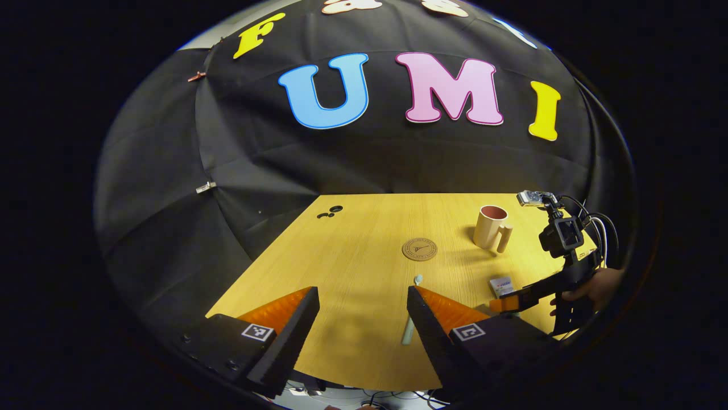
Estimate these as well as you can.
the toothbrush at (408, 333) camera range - 23.2 cm
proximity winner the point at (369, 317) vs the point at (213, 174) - the point at (369, 317)
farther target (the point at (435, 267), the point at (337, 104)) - the point at (337, 104)
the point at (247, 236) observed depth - 66.6 cm
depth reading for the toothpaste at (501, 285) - 26.8 cm
